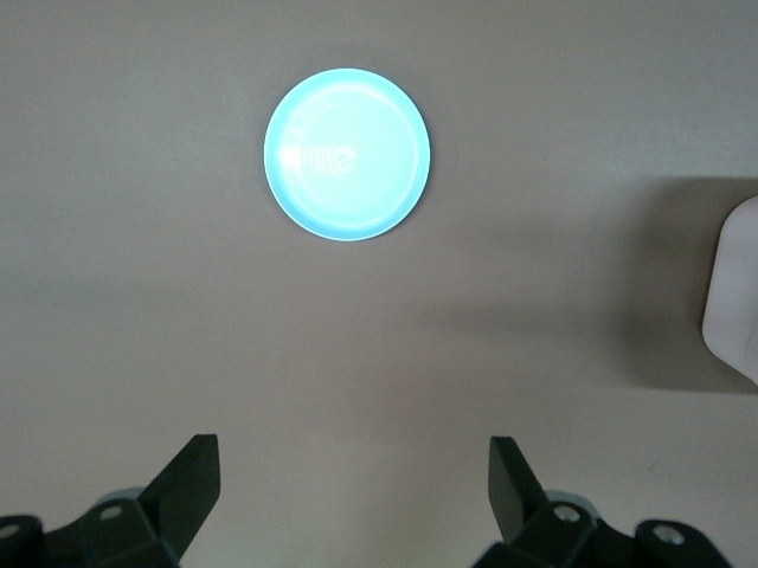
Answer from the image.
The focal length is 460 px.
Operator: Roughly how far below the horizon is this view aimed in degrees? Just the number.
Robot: 78
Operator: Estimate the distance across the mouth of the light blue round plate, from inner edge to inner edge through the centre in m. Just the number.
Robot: 0.173
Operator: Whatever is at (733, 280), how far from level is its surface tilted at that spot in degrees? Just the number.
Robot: 85
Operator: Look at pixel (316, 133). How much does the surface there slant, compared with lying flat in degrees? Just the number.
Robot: 2
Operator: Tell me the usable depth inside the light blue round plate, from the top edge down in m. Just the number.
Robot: 0.011
